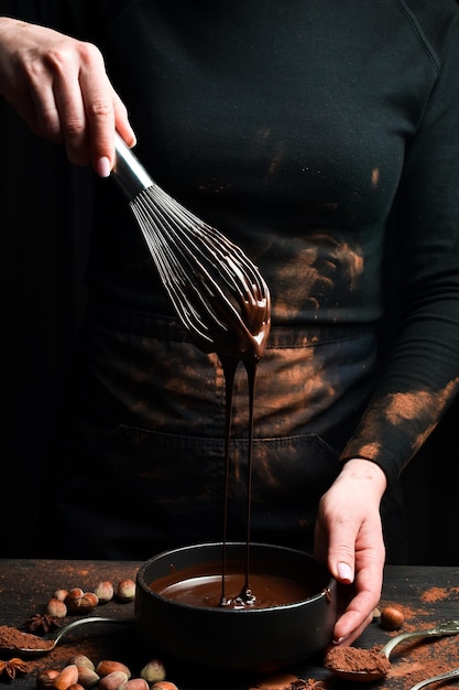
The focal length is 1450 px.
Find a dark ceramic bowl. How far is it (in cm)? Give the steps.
Position in the image: (235, 625)
Opposite edges: (135, 605), (336, 612)
Apparent size = √((336 - 135)² + (612 - 605)²) = 201 px
True size ≈ 16.8 cm
Distance = focal length × true size / apparent size = 1450 × 16.8 / 201 = 121.2 cm
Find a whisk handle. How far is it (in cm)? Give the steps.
Position in the image: (129, 170)
Opposite edges: (115, 133), (139, 193)
Apparent size = √((139 - 115)² + (193 - 133)²) = 65 px
True size ≈ 5.9 cm
Distance = focal length × true size / apparent size = 1450 × 5.9 / 65 = 131.6 cm
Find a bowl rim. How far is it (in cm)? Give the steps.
Position in the image: (231, 610)
Opposite edges: (137, 577), (335, 583)
Apparent size = √((335 - 137)² + (583 - 577)²) = 198 px
True size ≈ 17.0 cm
Distance = focal length × true size / apparent size = 1450 × 17.0 / 198 = 124.5 cm
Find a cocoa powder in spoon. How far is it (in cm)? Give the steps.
Position in the image: (357, 660)
Opposite edges: (325, 657), (390, 662)
Apparent size = √((390 - 325)² + (662 - 657)²) = 65 px
True size ≈ 5.5 cm
Distance = focal length × true size / apparent size = 1450 × 5.5 / 65 = 122.7 cm
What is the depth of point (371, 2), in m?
1.682
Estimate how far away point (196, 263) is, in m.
1.353
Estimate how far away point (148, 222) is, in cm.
134.2
